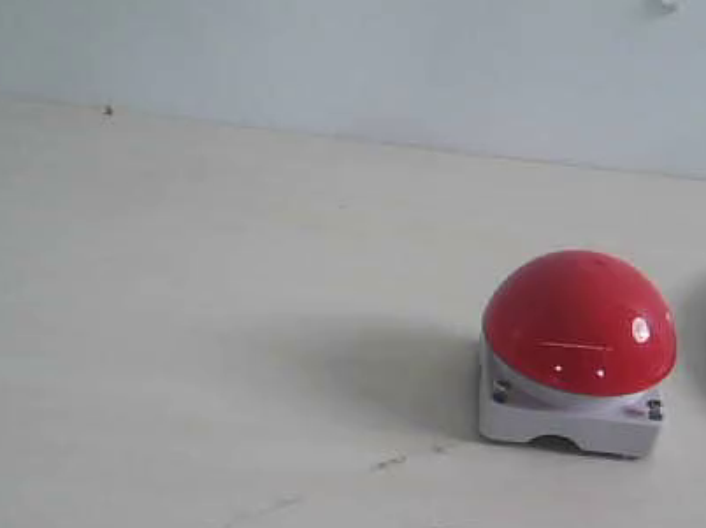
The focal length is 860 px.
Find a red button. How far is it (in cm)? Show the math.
Pixel: (578, 325)
Edges: (481, 338), (674, 363)
Span in the image = sqrt((674 - 481)^2 + (363 - 338)^2) = 195 px
Real span ≈ 8.9 cm
Distance = focal length * real span / span in the image = 860 * 8.9 / 195 = 39.3 cm
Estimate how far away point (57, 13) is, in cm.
63.3
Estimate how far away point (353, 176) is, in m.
0.630
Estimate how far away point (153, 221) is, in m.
0.546
